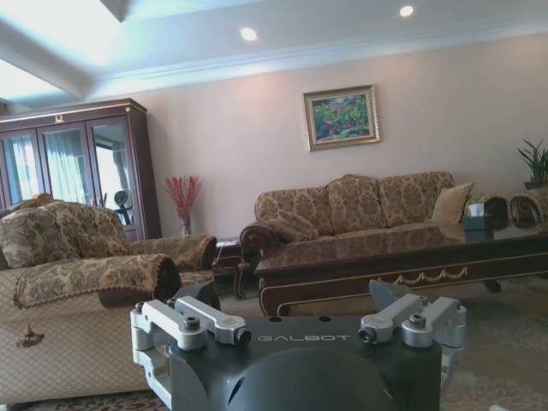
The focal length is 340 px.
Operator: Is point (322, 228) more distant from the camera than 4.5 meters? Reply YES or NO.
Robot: NO.
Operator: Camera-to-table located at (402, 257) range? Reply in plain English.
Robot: It's about 1.67 meters away.
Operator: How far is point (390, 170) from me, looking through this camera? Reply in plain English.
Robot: Depth: 3.72 meters.
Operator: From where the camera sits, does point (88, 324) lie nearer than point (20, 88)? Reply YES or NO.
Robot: YES.
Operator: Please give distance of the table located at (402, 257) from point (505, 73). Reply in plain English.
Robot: Straight line: 3.23 meters.
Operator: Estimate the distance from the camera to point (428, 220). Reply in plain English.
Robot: 3.33 meters or so.
